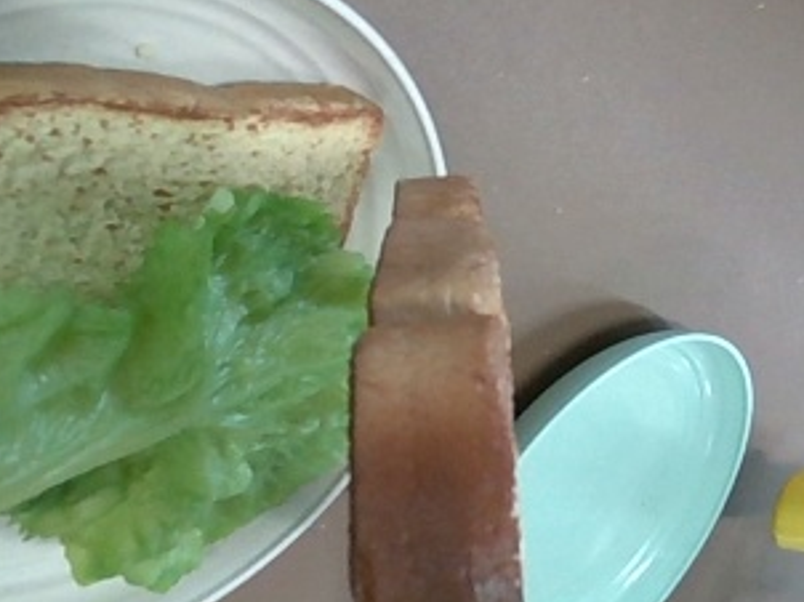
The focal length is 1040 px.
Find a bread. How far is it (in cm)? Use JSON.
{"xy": [437, 547], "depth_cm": 11.4}
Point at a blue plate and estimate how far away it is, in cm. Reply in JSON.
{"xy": [632, 443], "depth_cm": 48.8}
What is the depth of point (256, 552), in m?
0.32
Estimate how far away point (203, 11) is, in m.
0.24
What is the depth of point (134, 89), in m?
0.23
